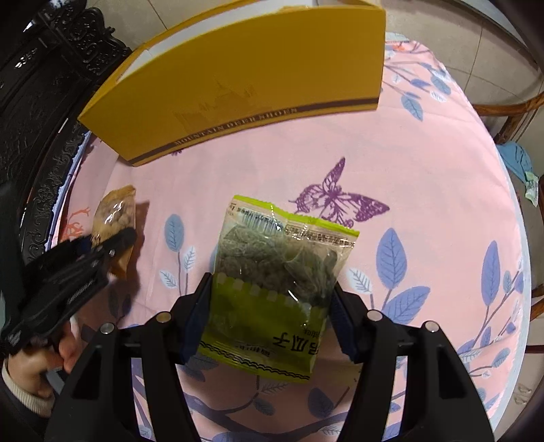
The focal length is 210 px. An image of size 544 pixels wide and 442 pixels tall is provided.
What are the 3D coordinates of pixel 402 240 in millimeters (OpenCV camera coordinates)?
(102, 13, 138)

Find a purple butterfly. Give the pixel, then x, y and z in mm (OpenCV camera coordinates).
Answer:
(336, 200), at (54, -18, 163)

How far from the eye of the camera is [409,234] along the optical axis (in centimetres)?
13.8

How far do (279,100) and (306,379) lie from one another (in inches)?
8.78

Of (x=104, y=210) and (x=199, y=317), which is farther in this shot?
(x=104, y=210)

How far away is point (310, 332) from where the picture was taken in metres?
0.095

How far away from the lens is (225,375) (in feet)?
0.437

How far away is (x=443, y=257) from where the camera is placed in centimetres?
12.3

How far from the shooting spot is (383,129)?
0.174 m

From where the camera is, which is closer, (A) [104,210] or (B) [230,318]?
(B) [230,318]

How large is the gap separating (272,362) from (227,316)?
0.117ft

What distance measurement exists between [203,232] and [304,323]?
0.405 ft

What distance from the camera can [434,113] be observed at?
0.537 ft

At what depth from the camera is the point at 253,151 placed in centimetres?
20.0

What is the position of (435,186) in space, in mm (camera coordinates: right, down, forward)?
(149, -33, 142)

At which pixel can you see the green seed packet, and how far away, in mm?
(278, 282), 105 mm

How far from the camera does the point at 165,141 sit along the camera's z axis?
0.703 feet

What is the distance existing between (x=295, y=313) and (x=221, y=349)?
0.048 m

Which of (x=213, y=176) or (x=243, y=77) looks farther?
(x=213, y=176)
